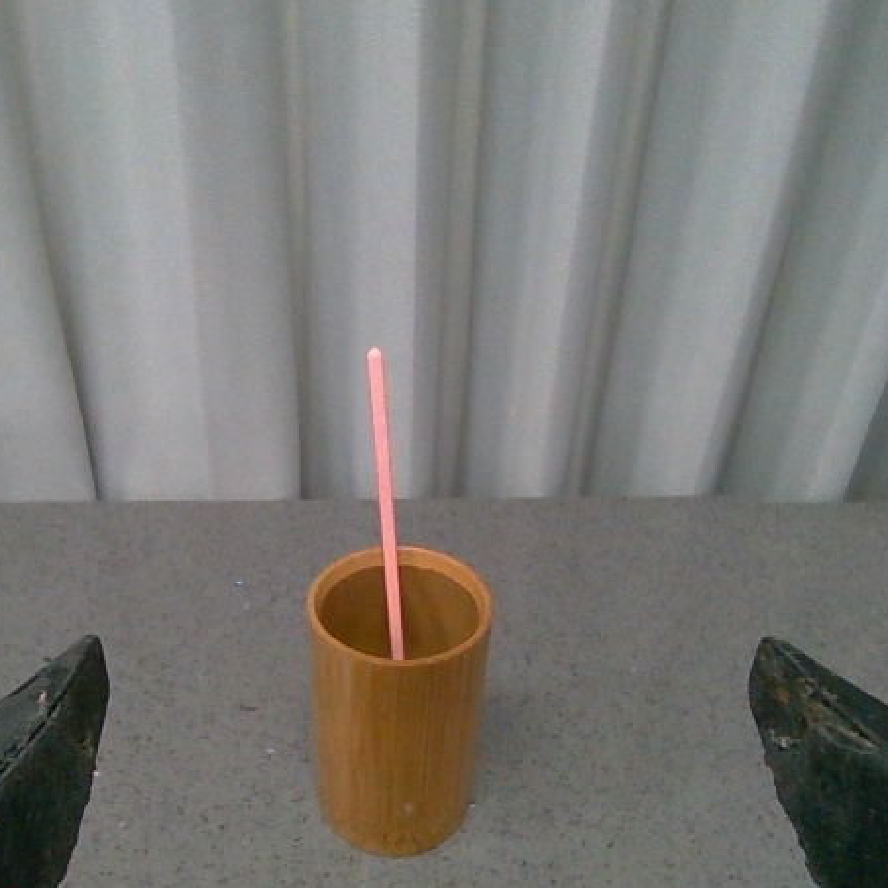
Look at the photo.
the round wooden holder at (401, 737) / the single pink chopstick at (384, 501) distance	0.108 m
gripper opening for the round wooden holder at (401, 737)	0.074 m
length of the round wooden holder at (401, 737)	0.150 m
